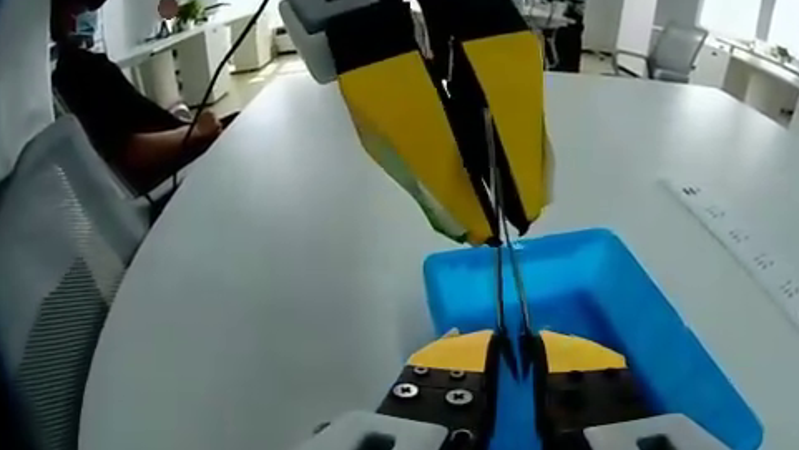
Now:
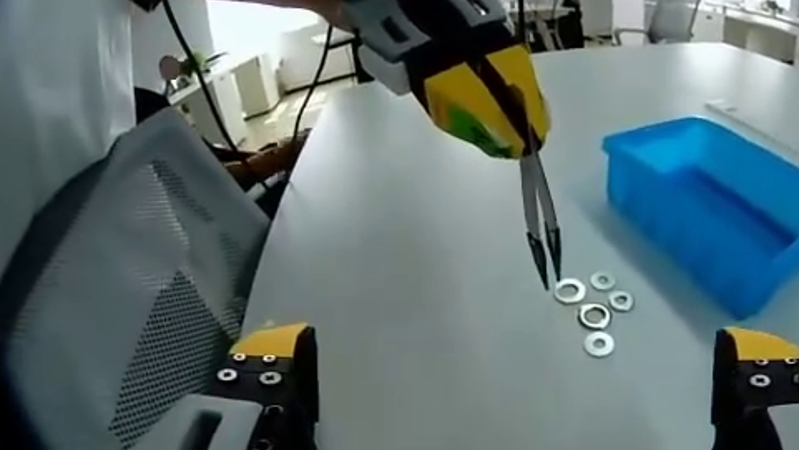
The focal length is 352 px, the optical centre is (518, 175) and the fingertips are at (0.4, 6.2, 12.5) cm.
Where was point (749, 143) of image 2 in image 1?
[658, 290]
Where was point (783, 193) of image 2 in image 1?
[686, 381]
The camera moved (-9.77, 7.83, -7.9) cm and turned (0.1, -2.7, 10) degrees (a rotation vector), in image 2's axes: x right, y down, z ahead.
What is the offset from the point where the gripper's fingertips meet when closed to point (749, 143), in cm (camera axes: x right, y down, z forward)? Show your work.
In image 1: (658, 290)
Lens distortion: too large to triangulate
Depth by eye ≈ 24.9 cm
Right of the camera ≈ 19.5 cm
Down from the camera ≈ -2.7 cm
Offset = (right, down, depth) - fingertips = (19.5, -2.7, 24.9) - (0.4, 6.2, 12.5) = (19.1, -8.9, 12.4) cm
Would the fingertips close on that exact spot? no
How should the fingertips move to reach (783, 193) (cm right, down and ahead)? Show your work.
In image 1: (686, 381)
Lens distortion: too large to triangulate
Depth by eye ≈ 22.1 cm
Right of the camera ≈ 21.0 cm
Down from the camera ≈ 1.4 cm
Offset = (right, down, depth) - fingertips = (21.0, 1.4, 22.1) - (0.4, 6.2, 12.5) = (20.6, -4.8, 9.6) cm
Would the fingertips close on that exact spot? no
